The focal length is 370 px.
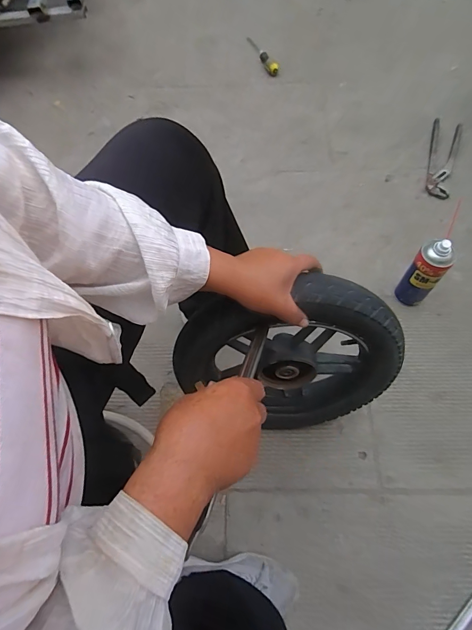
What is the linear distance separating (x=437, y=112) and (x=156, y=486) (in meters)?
1.294

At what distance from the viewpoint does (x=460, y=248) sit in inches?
34.72

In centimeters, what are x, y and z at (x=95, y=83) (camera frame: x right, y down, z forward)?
(-46.7, -77.1, 124.0)

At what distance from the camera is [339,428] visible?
2.313 ft

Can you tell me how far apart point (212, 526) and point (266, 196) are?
2.588ft

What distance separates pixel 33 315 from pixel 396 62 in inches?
56.52

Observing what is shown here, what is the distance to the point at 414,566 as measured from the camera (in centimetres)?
60.2

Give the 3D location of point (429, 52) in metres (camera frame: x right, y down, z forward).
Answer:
(0.628, -0.850, 1.184)

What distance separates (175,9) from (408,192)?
1.204 metres

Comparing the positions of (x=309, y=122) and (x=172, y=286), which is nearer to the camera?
(x=172, y=286)

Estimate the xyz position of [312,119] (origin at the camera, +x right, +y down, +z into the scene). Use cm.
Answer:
(23.1, -59.1, 111.2)

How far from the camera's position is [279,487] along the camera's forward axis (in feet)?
2.181

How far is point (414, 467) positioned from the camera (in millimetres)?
668

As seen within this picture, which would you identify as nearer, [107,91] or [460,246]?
[460,246]

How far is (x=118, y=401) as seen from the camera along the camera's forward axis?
0.737 meters

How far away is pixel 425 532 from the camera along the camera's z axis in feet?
2.038

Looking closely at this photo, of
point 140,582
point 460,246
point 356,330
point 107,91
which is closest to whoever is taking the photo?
point 140,582

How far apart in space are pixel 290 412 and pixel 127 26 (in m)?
1.567

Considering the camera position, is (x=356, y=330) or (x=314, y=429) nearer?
(x=356, y=330)

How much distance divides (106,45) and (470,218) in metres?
1.379

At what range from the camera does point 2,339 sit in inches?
7.92

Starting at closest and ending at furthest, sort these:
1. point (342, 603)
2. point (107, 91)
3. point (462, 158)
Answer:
point (342, 603) → point (462, 158) → point (107, 91)

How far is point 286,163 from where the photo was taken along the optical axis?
1026mm
